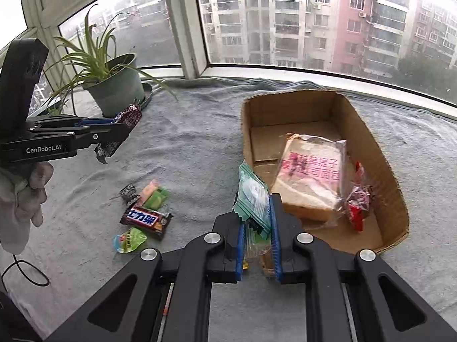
width of the bread bag at (312, 174): 8 centimeters
